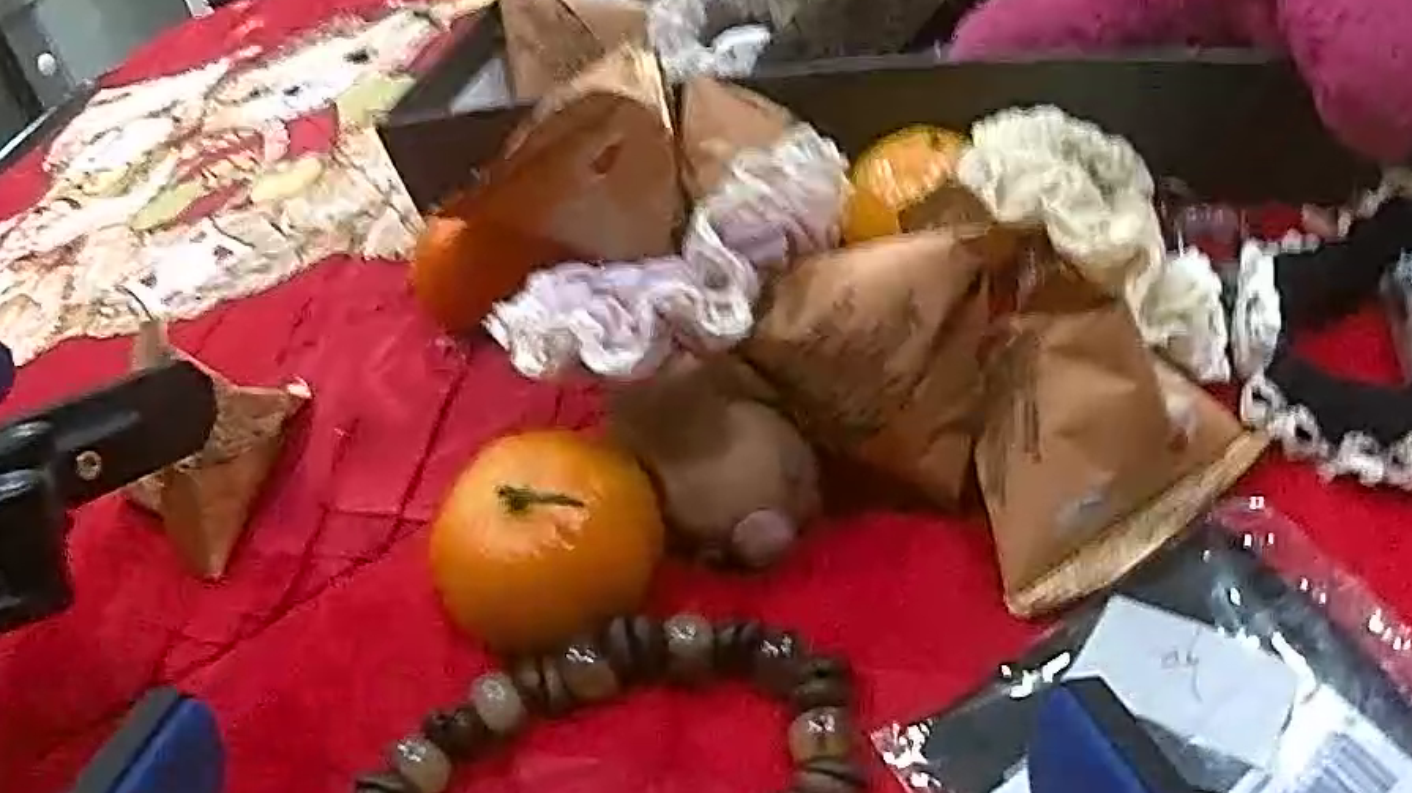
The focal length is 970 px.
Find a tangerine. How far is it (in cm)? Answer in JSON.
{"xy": [545, 536], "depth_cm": 15.5}
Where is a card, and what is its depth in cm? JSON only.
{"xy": [1240, 741], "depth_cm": 11.1}
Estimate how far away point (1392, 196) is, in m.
0.151
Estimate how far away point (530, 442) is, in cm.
16.6
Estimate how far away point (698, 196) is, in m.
0.205
